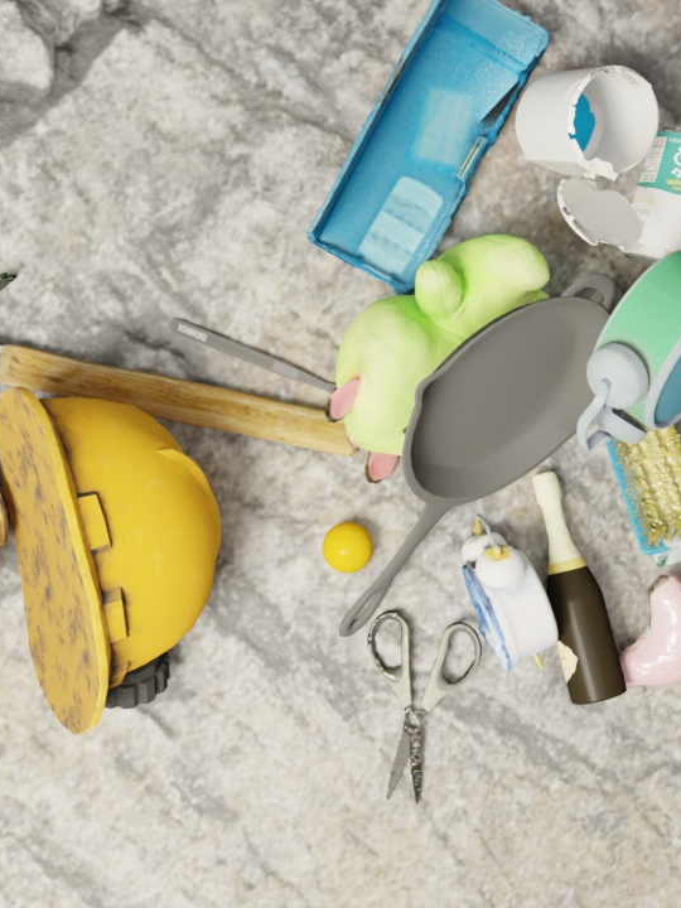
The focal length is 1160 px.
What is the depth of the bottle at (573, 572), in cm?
92.2
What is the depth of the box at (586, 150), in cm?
84.3
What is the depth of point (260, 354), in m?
0.903
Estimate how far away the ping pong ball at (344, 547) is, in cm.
91.2
